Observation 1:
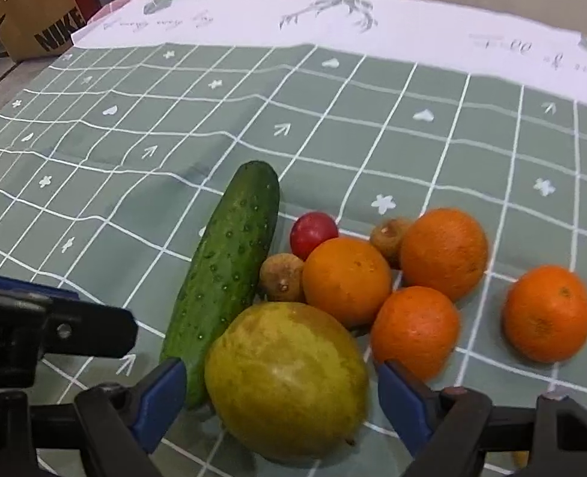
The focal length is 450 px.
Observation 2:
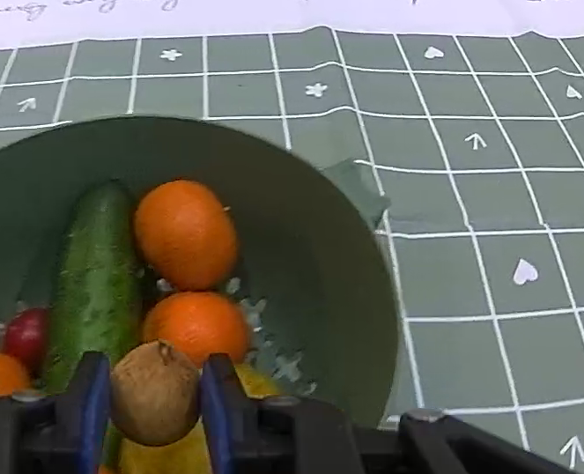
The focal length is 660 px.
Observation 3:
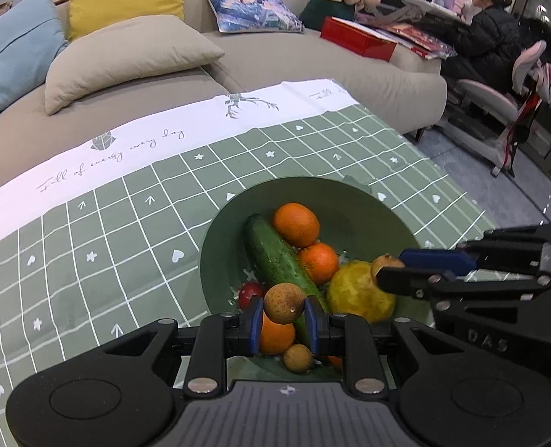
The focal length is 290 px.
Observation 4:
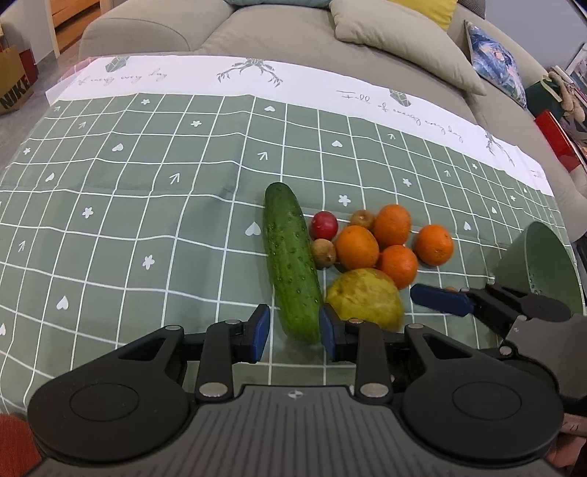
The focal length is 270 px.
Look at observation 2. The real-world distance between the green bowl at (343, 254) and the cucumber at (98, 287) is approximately 9.4 cm.
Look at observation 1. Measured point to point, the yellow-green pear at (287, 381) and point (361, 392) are 3.2 cm apart.
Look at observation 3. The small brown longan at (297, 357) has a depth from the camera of 21.5 cm.
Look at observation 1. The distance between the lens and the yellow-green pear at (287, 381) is 15.4 cm.
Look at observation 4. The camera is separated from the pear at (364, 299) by 19.1 cm.
